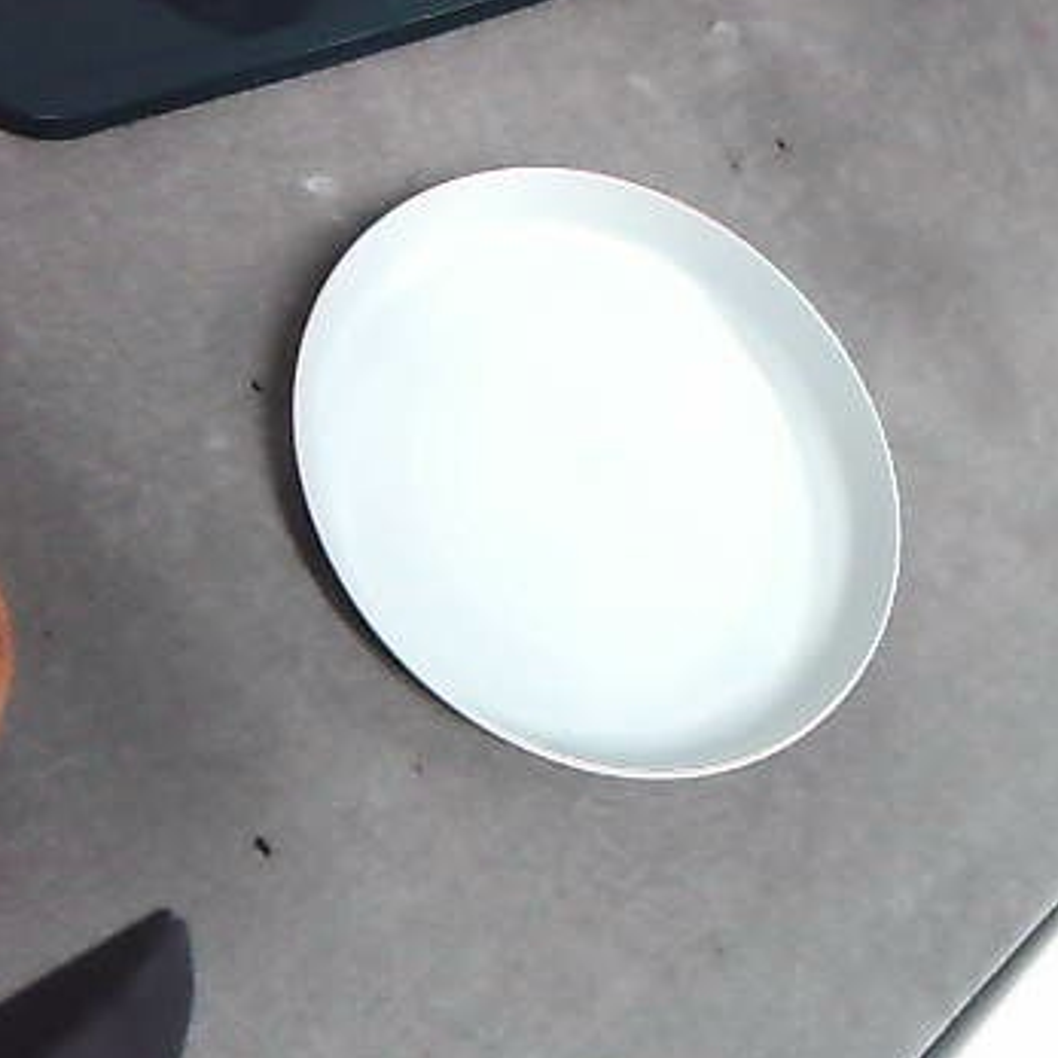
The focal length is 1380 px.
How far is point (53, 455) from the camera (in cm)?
34.3
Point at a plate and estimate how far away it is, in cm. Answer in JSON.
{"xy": [596, 452], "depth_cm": 40.9}
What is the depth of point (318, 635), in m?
0.36
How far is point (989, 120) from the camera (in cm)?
54.4
